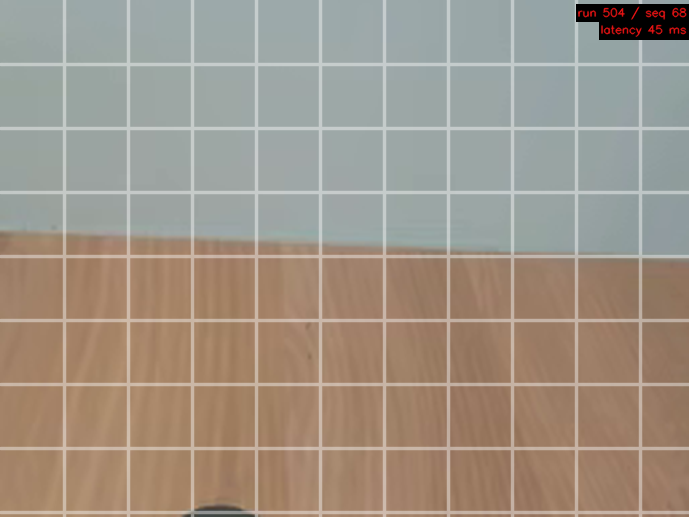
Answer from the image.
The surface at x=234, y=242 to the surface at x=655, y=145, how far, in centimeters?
18.8 cm
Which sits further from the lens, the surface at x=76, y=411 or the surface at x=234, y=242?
the surface at x=234, y=242
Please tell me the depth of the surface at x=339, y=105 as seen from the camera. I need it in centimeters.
46.6 cm
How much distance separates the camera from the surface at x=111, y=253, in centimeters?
46.6 cm
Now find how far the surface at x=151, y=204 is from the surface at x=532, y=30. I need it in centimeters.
17.8 cm
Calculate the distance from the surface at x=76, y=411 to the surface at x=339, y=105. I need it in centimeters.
18.4 cm
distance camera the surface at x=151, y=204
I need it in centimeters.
47.9 cm
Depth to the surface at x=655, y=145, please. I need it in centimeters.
49.0 cm
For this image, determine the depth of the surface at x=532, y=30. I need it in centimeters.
46.0 cm
